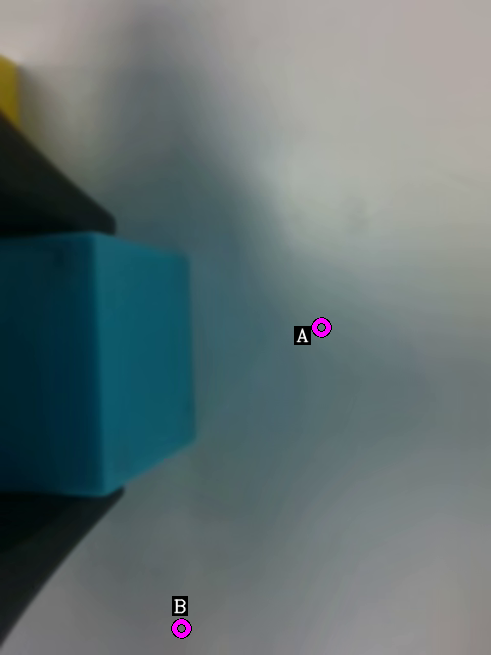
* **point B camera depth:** 133mm
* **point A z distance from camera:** 123mm
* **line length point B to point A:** 70mm
